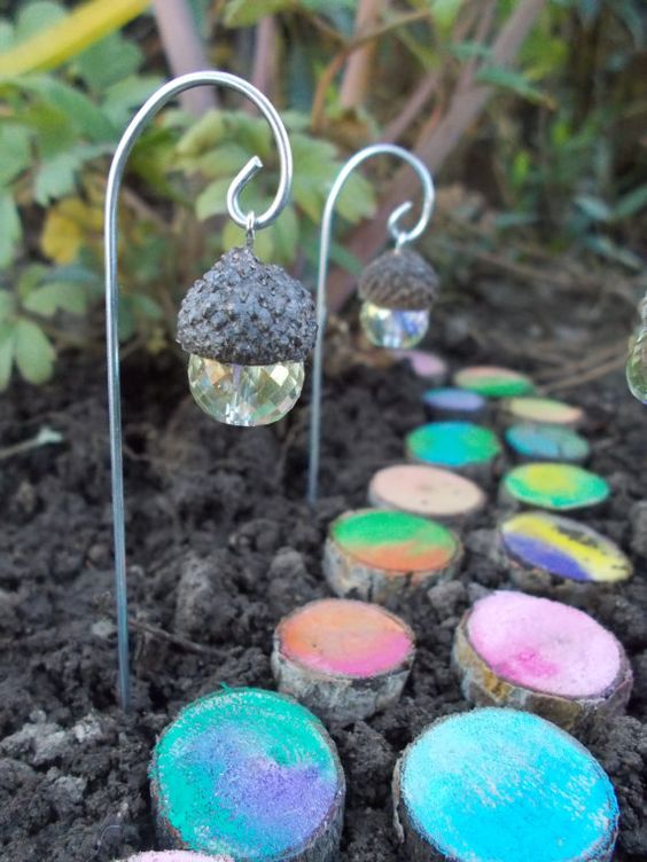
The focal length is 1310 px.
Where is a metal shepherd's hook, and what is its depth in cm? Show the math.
Position in the image: (114, 296)
Edge pixels: (123, 704), (215, 71)
Span in pixels = √((215 − 123)² + (704 − 71)²) = 640 px
Physical span ≈ 9.2 cm
Distance = focal length × physical span ÷ span in pixels = 1310 × 9.2 ÷ 640 = 18.8 cm
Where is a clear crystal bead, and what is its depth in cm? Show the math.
Position in the image: (244, 390)
Edge pixels: (189, 386), (299, 393)
Span in pixels = √((299 − 189)² + (393 − 386)²) = 110 px
Physical span ≈ 1.7 cm
Distance = focal length × physical span ÷ span in pixels = 1310 × 1.7 ÷ 110 = 20.2 cm
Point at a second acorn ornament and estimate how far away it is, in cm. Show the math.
Position in the image: (397, 298)
Edge pixels: (389, 346), (405, 249)
Span in pixels = √((405 − 389)² + (346 − 249)²) = 98 px
Physical span ≈ 1.9 cm
Distance = focal length × physical span ÷ span in pixels = 1310 × 1.9 ÷ 98 = 25.4 cm
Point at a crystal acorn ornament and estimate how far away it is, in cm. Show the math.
Position in the image: (247, 338)
Edge pixels: (247, 247), (247, 423)
Span in pixels = 423 − 247 = 176 px
Physical span ≈ 2.6 cm
Distance = focal length × physical span ÷ span in pixels = 1310 × 2.6 ÷ 176 = 19.4 cm
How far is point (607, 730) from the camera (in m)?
0.209
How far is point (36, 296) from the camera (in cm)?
30.1
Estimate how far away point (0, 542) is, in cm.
26.2
